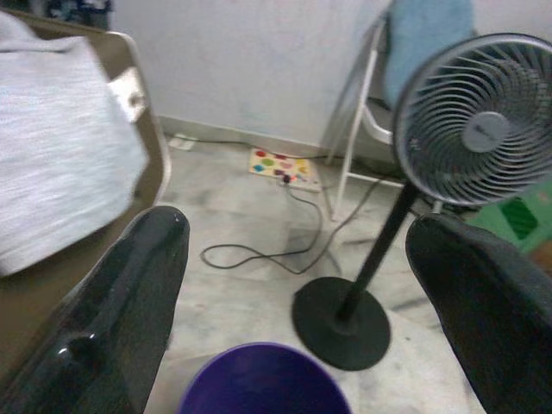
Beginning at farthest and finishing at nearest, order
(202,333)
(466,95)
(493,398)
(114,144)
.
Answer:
(202,333) → (466,95) → (114,144) → (493,398)

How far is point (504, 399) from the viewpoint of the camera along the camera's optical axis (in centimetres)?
6.6

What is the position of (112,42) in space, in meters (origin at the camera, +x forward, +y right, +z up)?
(0.393, -0.184, 0.185)

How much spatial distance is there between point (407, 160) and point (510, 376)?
53.4cm

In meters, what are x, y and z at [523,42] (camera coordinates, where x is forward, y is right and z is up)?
(0.467, 0.333, 0.220)

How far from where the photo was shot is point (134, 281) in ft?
0.212

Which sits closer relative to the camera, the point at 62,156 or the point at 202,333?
the point at 62,156

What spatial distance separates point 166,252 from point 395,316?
110.7 cm

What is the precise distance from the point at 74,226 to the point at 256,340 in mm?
749

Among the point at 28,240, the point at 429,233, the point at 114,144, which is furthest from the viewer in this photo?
the point at 114,144

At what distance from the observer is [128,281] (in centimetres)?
6.4

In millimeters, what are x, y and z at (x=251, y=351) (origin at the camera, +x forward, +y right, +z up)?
(588, -42, -244)

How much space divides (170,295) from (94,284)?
0.025m

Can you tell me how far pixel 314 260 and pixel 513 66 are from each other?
80.1 cm

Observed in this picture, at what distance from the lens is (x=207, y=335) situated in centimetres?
88.9

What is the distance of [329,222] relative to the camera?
1.319 m

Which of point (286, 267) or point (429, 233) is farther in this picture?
point (286, 267)

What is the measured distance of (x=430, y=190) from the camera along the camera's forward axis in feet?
1.883

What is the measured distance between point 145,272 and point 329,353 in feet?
3.051

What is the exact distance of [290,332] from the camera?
3.097 ft

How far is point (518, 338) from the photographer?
62 mm

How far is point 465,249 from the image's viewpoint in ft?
0.253

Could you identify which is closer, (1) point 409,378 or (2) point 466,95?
(2) point 466,95
